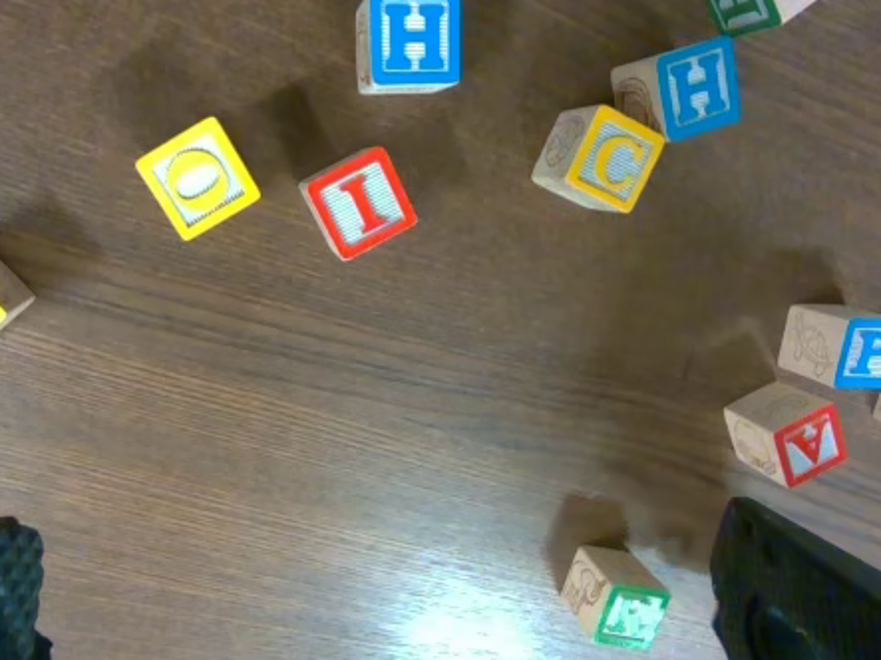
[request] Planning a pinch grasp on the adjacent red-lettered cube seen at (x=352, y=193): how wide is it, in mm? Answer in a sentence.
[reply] Width-wise, the adjacent red-lettered cube seen at (x=352, y=193) comes in at 31 mm.
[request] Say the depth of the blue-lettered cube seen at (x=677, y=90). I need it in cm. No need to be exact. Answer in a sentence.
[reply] From the lens, the blue-lettered cube seen at (x=677, y=90) is about 23 cm away.
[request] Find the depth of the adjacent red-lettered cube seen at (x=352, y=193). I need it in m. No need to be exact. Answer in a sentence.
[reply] The camera is separated from the adjacent red-lettered cube seen at (x=352, y=193) by 0.22 m.
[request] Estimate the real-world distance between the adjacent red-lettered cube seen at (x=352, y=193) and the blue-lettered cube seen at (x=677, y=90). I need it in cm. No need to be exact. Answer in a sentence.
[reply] As the crow flies, the adjacent red-lettered cube seen at (x=352, y=193) to the blue-lettered cube seen at (x=677, y=90) is 12 cm.
